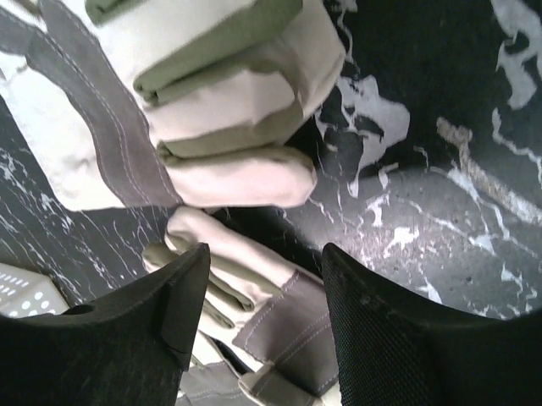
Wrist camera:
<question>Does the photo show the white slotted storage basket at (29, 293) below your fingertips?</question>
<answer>yes</answer>
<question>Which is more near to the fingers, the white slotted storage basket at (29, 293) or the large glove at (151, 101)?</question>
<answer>the large glove</answer>
